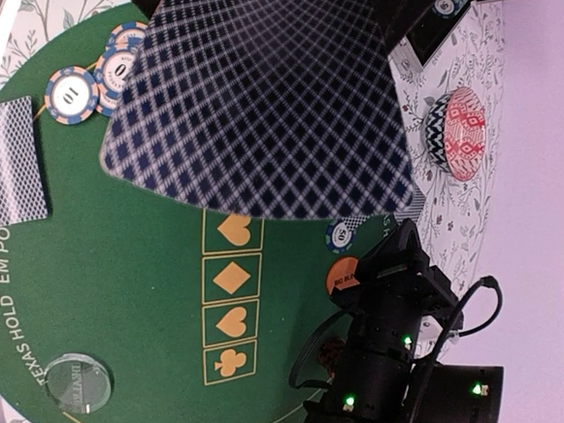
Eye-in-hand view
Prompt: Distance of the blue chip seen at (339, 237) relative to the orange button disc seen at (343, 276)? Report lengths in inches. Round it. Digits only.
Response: 2

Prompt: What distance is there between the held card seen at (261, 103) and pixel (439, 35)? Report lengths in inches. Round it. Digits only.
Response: 16

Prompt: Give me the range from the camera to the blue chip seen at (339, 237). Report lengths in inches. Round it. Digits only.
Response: 13

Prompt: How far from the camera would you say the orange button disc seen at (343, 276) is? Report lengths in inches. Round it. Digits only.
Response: 14

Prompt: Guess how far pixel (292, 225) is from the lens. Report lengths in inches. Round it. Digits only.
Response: 12

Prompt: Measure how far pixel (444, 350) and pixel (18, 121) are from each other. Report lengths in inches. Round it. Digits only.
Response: 28

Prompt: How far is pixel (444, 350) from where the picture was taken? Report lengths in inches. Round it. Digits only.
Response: 22

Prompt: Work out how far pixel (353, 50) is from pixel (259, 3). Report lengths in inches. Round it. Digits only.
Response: 1

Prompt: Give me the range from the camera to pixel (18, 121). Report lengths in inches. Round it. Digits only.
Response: 7

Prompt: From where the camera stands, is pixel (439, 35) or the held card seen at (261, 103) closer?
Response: held card seen at (261, 103)

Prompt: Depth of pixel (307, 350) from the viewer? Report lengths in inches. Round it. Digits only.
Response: 14

